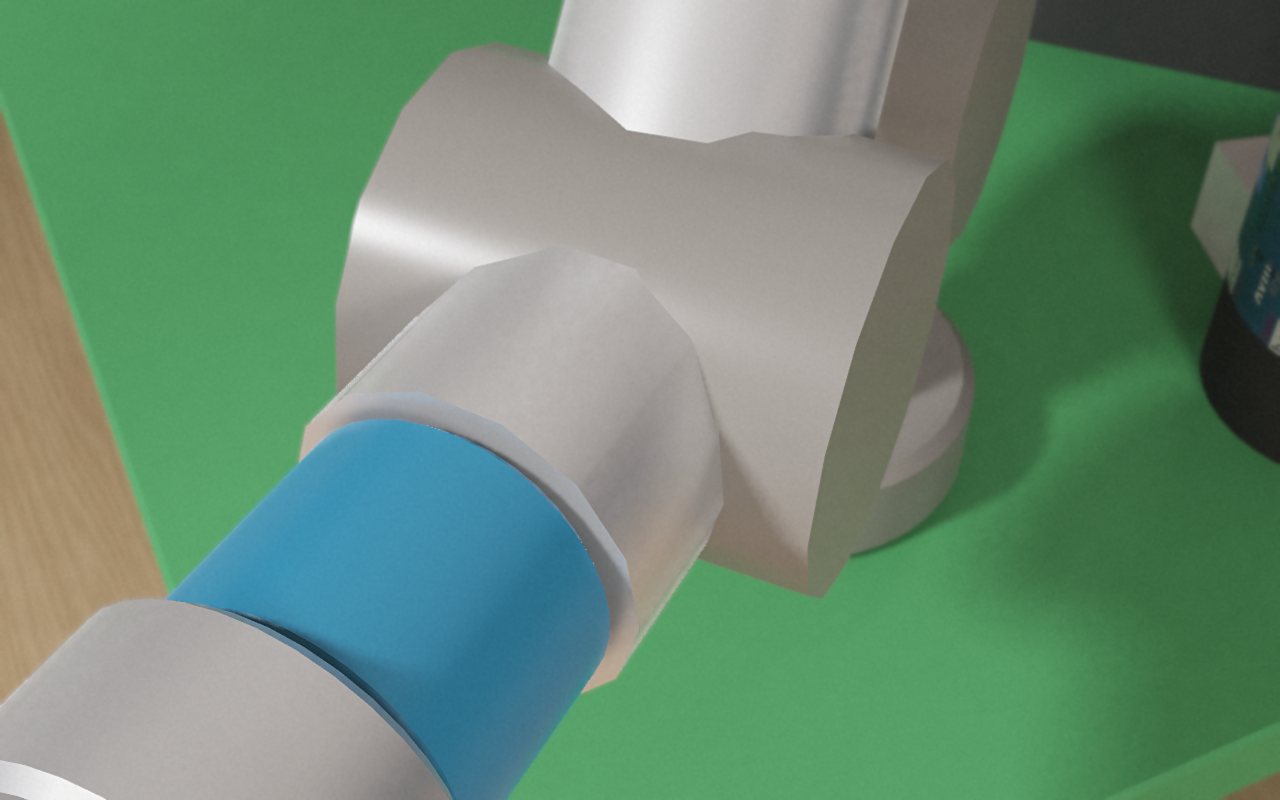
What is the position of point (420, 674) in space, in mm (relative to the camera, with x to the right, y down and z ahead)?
(-29, 36, 231)

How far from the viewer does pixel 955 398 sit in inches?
20.52

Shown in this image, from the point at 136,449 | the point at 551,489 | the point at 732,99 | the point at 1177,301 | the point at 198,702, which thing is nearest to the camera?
the point at 198,702

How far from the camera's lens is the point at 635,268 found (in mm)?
285

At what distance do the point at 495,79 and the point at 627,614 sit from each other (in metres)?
0.10

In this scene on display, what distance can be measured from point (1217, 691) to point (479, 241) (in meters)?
0.29

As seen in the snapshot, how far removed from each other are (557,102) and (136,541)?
117.0 cm

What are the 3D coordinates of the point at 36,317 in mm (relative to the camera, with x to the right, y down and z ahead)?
(-544, -74, 1574)

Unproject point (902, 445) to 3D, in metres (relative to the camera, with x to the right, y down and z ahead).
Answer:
(0.076, 0.013, 0.508)

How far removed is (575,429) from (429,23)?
0.49 m

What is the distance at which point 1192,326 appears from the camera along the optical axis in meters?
0.59

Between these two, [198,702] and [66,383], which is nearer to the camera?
[198,702]

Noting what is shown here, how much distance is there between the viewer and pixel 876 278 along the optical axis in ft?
0.91

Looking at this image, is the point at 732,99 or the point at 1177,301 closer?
the point at 732,99

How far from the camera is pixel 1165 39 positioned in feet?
2.25

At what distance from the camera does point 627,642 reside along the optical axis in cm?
27.1

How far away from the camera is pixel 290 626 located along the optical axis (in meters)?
0.23

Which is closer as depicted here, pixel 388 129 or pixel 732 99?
pixel 732 99

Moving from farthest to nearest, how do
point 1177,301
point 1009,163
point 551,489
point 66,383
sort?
point 66,383
point 1009,163
point 1177,301
point 551,489

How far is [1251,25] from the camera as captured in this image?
669mm

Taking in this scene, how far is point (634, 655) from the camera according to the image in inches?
19.66

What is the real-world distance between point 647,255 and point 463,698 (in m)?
0.09

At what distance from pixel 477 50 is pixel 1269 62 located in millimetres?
455
